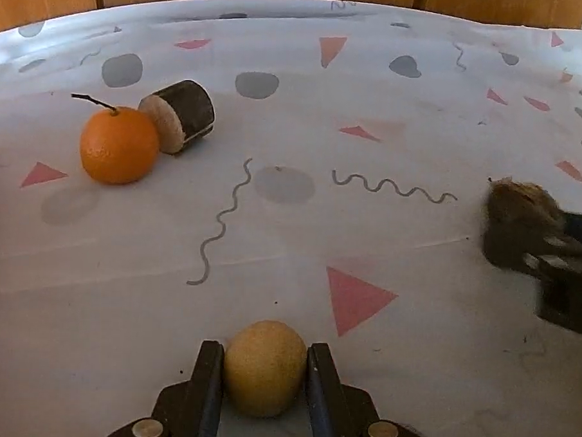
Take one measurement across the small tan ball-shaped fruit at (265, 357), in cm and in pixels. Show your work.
Physical size: about 2.9 cm
Opposite edges: (265, 320), (265, 418)
Size in the image = 418 - 320 = 98 px
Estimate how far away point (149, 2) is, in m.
0.360
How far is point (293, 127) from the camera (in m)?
0.228
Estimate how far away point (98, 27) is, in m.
0.336
